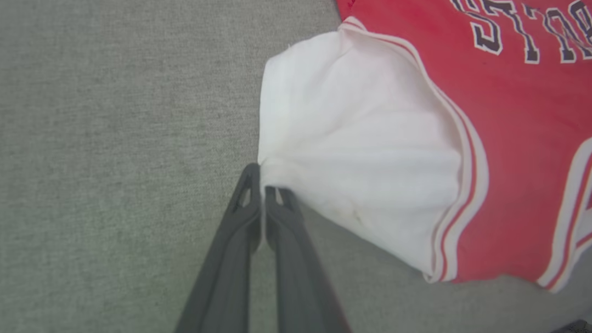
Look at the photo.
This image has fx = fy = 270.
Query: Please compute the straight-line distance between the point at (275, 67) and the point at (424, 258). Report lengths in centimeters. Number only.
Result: 12.8
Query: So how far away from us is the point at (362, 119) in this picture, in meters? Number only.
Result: 0.142
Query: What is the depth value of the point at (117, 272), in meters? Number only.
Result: 0.112
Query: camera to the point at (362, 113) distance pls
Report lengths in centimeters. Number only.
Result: 14.5
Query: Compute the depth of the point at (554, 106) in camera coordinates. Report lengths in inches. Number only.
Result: 7.2
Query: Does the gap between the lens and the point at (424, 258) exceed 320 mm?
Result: no
